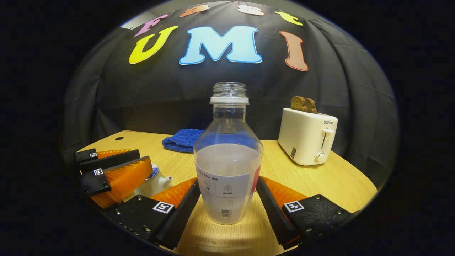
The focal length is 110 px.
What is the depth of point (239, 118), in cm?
9.4
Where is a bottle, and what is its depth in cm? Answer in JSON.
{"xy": [228, 145], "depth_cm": 8.5}
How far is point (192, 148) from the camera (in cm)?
32.5
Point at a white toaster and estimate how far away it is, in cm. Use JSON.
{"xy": [308, 128], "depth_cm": 21.6}
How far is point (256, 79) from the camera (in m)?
0.392
